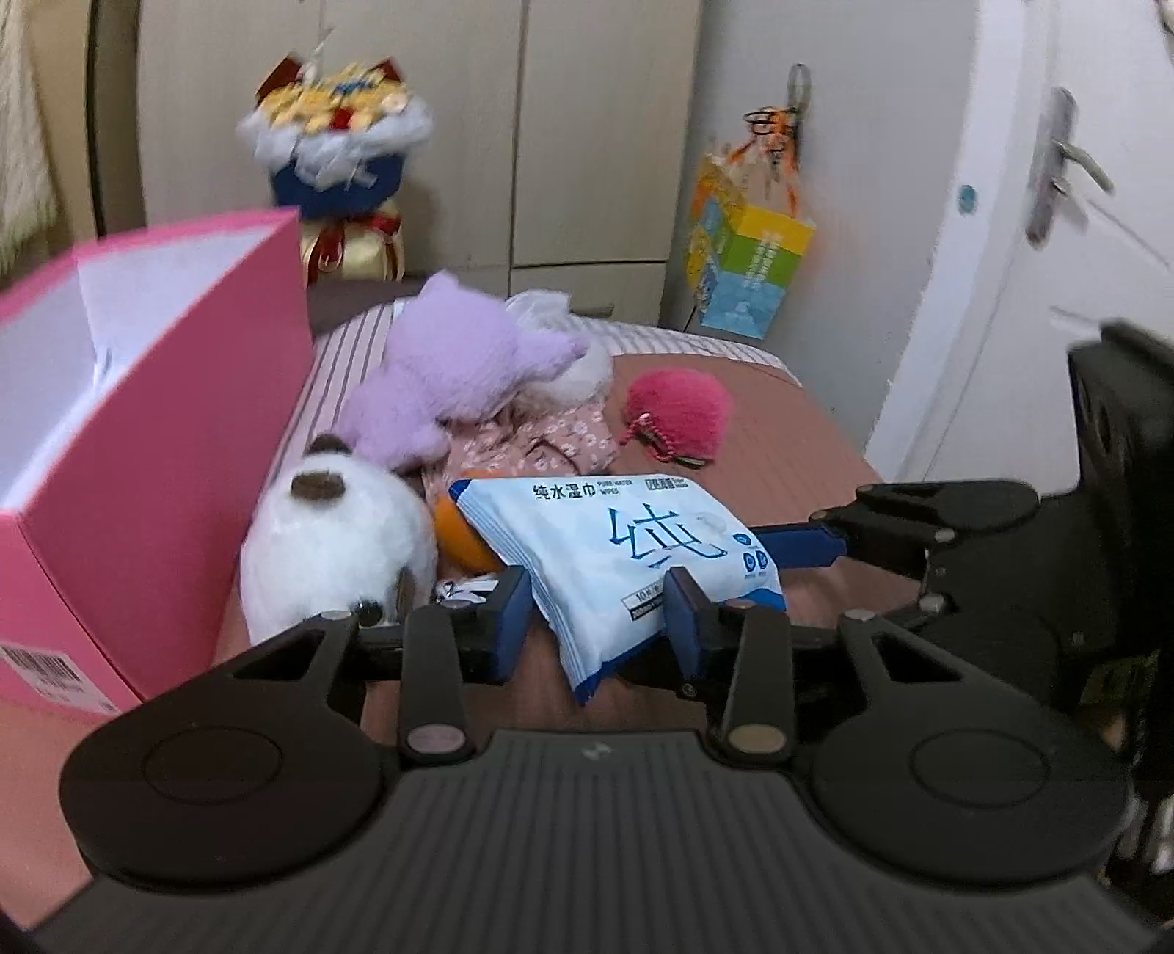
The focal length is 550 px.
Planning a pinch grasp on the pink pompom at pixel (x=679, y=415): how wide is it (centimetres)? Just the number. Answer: 5.9
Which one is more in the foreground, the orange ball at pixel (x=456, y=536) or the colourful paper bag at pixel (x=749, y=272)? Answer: orange ball
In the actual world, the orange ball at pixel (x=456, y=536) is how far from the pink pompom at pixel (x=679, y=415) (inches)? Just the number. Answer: 5.5
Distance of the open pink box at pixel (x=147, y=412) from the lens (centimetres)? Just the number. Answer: 13.6
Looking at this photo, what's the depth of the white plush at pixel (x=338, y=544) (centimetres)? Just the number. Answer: 14.3
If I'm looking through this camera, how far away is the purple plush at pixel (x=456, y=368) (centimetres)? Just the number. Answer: 23.1
